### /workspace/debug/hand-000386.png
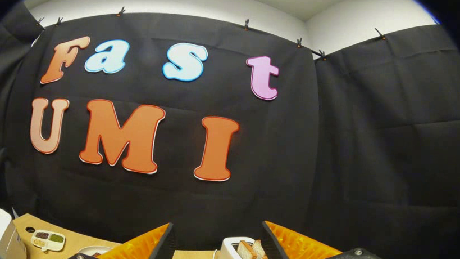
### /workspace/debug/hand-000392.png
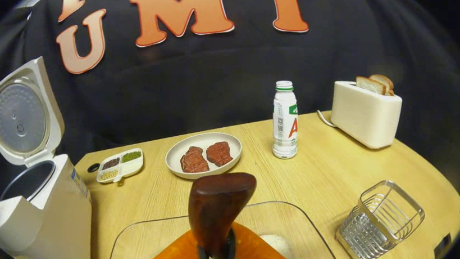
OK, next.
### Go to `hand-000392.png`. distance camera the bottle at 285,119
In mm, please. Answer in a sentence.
It's about 386mm away.

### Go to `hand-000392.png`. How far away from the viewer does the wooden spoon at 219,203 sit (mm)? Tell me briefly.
About 74mm from the camera.

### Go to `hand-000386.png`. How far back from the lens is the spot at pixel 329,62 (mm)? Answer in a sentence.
That's 1072mm.

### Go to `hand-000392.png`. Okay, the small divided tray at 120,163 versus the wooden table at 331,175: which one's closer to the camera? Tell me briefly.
The wooden table, by the look of it.

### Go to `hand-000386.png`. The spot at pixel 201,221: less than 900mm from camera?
Yes.

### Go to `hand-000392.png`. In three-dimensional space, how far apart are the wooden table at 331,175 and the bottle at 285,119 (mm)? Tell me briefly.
approx 178mm

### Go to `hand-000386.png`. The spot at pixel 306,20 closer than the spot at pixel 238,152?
No.

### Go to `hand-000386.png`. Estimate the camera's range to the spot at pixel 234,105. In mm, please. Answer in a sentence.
The depth is 822mm.

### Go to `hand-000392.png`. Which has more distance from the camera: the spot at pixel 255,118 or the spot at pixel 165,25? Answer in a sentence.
The spot at pixel 255,118 sits farther back.

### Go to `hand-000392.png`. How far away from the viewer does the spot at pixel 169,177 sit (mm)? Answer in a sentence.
The camera is 422mm from the spot at pixel 169,177.

